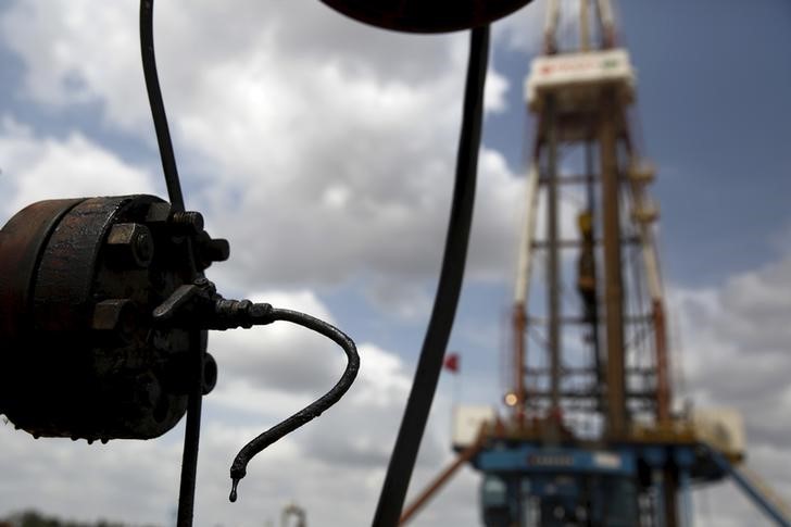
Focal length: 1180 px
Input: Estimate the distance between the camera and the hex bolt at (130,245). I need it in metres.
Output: Along the camera's viewing axis, the hex bolt at (130,245) is 1.35 m out.
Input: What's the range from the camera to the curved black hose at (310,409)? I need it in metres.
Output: Seen from the camera, the curved black hose at (310,409) lies at a depth of 1.37 m.
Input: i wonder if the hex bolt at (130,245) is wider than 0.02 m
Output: yes
